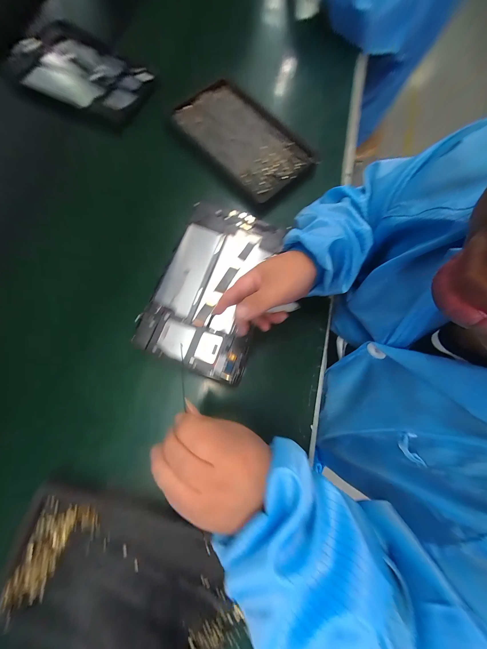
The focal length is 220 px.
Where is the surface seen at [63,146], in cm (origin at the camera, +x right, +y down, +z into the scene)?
(-29.5, -29.2, 35.7)

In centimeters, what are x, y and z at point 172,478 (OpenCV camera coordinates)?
(-5.0, 10.8, 15.3)

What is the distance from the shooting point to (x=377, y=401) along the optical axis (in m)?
0.237

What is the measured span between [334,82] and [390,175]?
510 mm

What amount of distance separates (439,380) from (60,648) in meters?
0.448

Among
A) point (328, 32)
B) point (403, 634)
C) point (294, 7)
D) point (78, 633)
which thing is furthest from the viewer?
point (294, 7)

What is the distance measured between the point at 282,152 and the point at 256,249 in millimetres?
200

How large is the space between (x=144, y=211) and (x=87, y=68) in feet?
0.919

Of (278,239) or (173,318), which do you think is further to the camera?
(278,239)

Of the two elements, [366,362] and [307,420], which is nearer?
[366,362]

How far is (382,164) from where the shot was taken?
0.268 m

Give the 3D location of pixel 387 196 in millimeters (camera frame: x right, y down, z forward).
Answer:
(157, -140, 238)

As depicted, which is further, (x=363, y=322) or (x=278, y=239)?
(x=278, y=239)

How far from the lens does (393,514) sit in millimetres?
189

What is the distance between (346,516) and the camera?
0.168 metres

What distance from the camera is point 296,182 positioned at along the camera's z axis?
0.379 m

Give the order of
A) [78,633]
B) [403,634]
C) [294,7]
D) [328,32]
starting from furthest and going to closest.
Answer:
[294,7], [328,32], [78,633], [403,634]

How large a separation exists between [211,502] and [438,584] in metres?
0.157

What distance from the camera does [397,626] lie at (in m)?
0.141

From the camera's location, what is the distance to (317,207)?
0.282 meters

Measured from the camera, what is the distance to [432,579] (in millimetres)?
147

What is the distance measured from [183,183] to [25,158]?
26.1 cm

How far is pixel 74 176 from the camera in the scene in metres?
0.379
